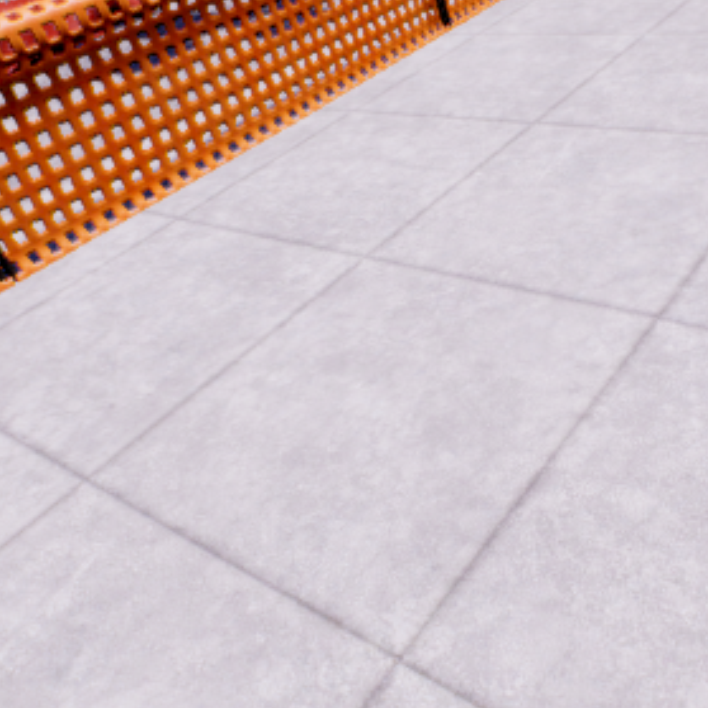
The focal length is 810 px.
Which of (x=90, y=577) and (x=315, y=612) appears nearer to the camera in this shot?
(x=315, y=612)

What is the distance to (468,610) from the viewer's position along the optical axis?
1799mm

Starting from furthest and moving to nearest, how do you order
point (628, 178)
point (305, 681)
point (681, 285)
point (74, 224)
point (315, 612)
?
point (74, 224) → point (628, 178) → point (681, 285) → point (315, 612) → point (305, 681)

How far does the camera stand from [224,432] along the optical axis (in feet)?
8.50

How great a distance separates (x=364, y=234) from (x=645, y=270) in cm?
124

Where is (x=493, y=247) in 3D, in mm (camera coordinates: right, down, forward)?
(536, -405, 2976)

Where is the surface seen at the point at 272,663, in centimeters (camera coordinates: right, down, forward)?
(-15, 66, 188)

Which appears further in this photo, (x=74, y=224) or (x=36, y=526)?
(x=74, y=224)

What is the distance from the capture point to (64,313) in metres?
3.59

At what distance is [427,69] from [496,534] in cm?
370

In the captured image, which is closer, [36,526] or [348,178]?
[36,526]

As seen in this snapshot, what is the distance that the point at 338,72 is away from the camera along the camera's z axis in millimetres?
4954

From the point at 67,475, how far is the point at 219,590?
80 centimetres

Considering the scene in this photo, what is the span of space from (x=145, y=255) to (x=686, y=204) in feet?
7.73

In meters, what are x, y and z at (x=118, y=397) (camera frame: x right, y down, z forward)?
(-0.75, 0.13, 2.94)

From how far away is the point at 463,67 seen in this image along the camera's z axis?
4.77 m

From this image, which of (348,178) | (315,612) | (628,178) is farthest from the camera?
(348,178)

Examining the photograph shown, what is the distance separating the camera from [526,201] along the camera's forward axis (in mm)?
3184

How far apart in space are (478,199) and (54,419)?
1754mm

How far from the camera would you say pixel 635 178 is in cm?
307

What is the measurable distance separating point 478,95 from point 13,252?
2.40 metres

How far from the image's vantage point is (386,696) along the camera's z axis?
171 centimetres

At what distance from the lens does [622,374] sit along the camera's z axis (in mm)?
2209
